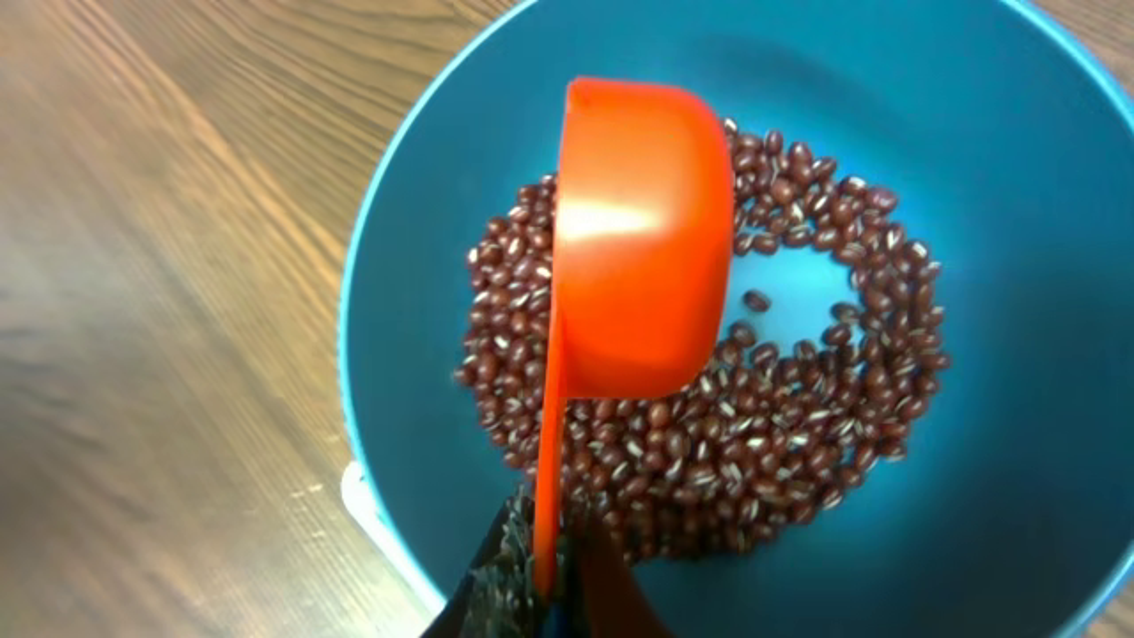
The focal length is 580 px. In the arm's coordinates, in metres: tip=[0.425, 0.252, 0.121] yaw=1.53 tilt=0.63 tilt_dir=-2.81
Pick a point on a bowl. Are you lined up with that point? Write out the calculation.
Bowl: pixel (954, 98)
Going straight down, the gripper lands at: (627, 476)
Gap right in the image ≈ 0.080 m
Gap up in the image ≈ 0.087 m
Image right, in the arm's axes = (cos(yaw), sin(yaw)) = (cos(1.53), sin(1.53)) = (0.041, 0.999)
Image up, in the arm's axes = (-sin(yaw), cos(yaw)) = (-0.999, 0.041)
Move = gap right * image right + gap up * image up = 0.080 * (0.041, 0.999) + 0.087 * (-0.999, 0.041) = (-0.084, 0.083) m
Goal = tip + move = (0.425, 0.252) + (-0.084, 0.083) = (0.341, 0.335) m
Length of the move = sqrt((-0.084)^2 + 0.083^2) = 0.118 m
Lined up (within 0.02 m)? 0.118 >= 0.02, so no
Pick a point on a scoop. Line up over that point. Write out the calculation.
Scoop: pixel (644, 210)
Going straight down, the gripper lands at: (627, 476)
Gap right in the image ≈ 0.015 m
Gap up in the image ≈ 0.051 m
Image right, in the arm's axes = (cos(yaw), sin(yaw)) = (cos(1.53), sin(1.53)) = (0.041, 0.999)
Image up, in the arm's axes = (-sin(yaw), cos(yaw)) = (-0.999, 0.041)
Move = gap right * image right + gap up * image up = 0.015 * (0.041, 0.999) + 0.051 * (-0.999, 0.041) = (-0.050, 0.017) m
Goal = tip + move = (0.425, 0.252) + (-0.050, 0.017) = (0.375, 0.269) m
Length of the move = sqrt((-0.050)^2 + 0.017^2) = 0.053 m
Lined up already (within 0.02 m)? 0.053 >= 0.02, so no
